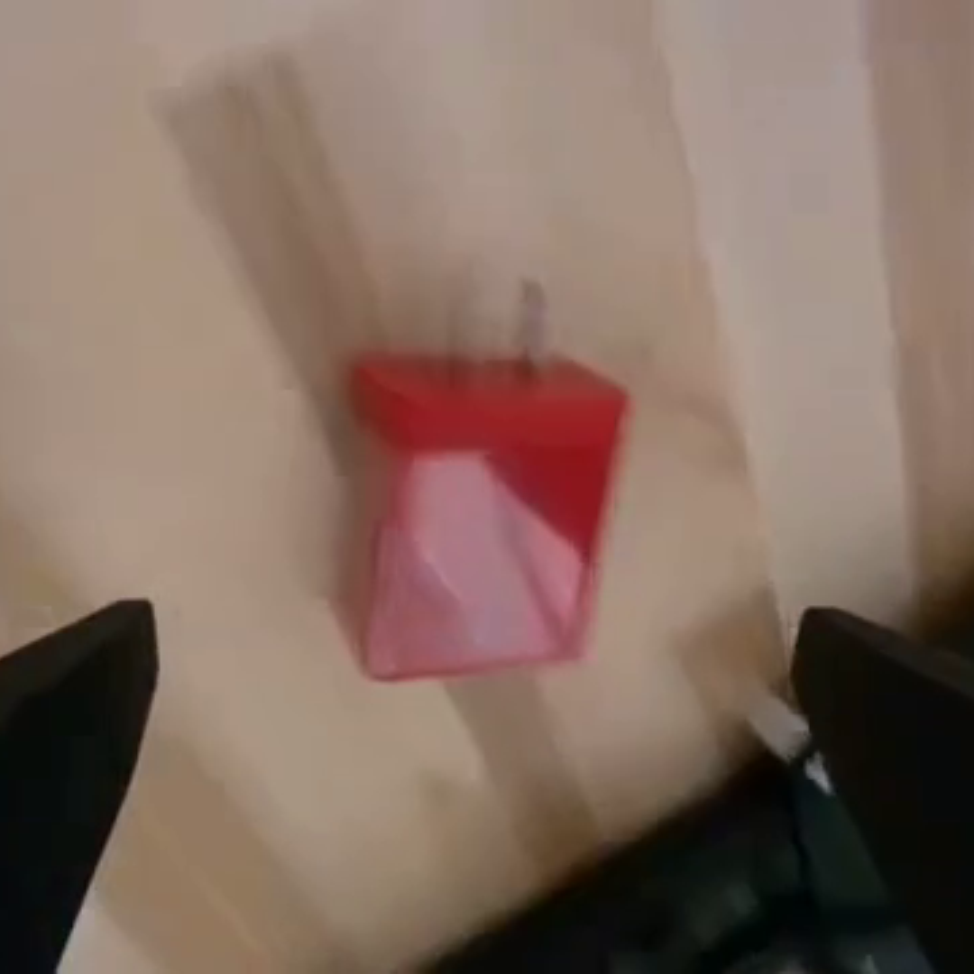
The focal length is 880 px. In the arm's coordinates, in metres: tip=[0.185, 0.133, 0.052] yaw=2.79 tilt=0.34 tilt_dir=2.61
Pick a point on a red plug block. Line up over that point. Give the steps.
Red plug block: pixel (477, 528)
Going straight down, the gripper lands at: (333, 447)
Error right in the image ≈ 0.019 m
Error up in the image ≈ -0.008 m
Image right, in the arm's axes = (cos(yaw), sin(yaw)) = (cos(2.79), sin(2.79)) = (-0.939, 0.344)
Image up, in the arm's axes = (-sin(yaw), cos(yaw)) = (-0.344, -0.939)
Move = error right × image right + error up × image up = 0.019 × (-0.939, 0.344) + (-0.008) × (-0.344, -0.939) = (-0.015, 0.014) m
Target = tip + move = (0.185, 0.133) + (-0.015, 0.014) = (0.170, 0.147) m
Length of the move = √((-0.015)² + 0.014²) = 0.021 m
Lined up before moving (within 0.02 m)? 0.021 ≥ 0.02, so no
